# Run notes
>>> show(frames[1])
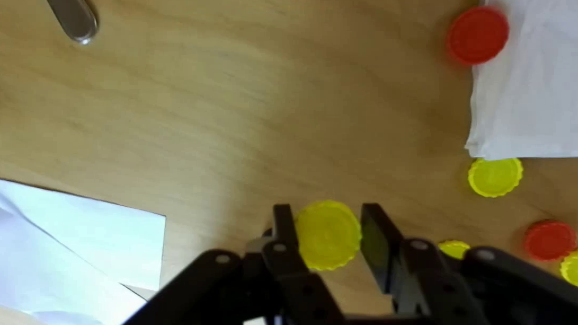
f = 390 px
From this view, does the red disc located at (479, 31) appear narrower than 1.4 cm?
no

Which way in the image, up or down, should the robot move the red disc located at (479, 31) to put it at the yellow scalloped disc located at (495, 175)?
down

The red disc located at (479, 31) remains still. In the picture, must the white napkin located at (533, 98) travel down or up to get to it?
up

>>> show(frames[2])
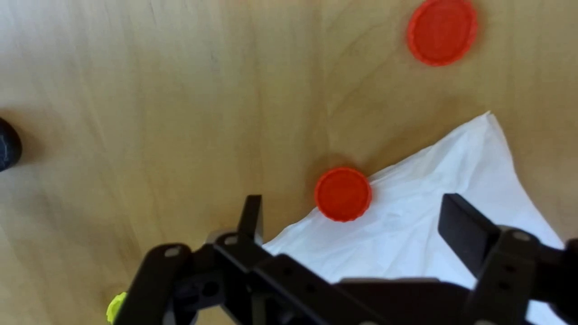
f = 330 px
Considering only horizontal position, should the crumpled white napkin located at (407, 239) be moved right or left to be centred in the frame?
left

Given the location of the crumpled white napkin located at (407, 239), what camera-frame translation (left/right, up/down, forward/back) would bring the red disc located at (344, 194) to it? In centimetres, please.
4.2 right, then 3.0 down, then 1.9 forward

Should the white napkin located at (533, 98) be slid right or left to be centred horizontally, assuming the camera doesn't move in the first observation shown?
left

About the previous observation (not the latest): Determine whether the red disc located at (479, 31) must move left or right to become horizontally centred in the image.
left

